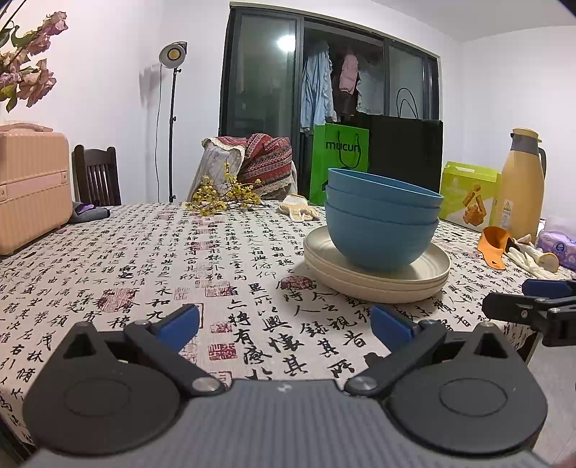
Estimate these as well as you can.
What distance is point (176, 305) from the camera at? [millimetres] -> Around 263 millimetres
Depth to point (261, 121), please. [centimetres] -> Around 221.7 centimetres
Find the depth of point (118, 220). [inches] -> Around 23.4 inches
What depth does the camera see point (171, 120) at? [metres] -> Around 1.695 metres
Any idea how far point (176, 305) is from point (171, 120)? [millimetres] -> Around 1854 millimetres
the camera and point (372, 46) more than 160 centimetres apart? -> Yes
